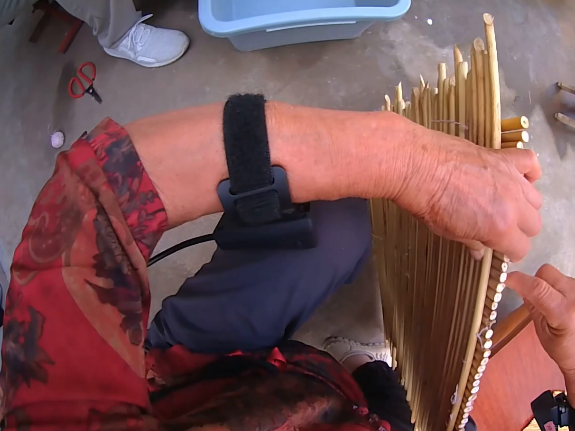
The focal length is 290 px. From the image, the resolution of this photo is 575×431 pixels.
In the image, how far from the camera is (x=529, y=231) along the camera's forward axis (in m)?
0.154

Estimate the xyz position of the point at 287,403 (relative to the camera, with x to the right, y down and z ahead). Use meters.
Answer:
(-0.006, 0.118, 0.159)

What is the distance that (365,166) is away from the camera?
152 mm

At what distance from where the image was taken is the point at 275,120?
143mm

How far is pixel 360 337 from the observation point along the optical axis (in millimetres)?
727

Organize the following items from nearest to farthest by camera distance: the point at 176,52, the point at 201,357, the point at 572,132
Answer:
the point at 201,357
the point at 176,52
the point at 572,132

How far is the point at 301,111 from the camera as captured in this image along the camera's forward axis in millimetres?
152

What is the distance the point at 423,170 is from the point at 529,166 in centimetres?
9.3

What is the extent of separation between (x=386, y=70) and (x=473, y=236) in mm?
605

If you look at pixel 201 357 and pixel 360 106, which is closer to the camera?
pixel 201 357

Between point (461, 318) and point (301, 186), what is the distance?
0.663 ft

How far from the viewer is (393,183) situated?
15.6 centimetres

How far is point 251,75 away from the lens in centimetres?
60.0

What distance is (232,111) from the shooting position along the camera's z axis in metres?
0.140

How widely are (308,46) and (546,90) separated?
78.6 centimetres

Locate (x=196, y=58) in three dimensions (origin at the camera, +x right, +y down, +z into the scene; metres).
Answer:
(-0.234, -0.365, 0.597)

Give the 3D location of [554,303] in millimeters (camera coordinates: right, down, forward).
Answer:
(210, 70, 153)

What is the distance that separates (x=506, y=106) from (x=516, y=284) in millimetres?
712

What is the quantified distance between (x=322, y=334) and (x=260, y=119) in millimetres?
687

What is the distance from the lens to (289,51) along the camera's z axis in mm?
597

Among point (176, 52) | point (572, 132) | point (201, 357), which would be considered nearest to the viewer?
point (201, 357)
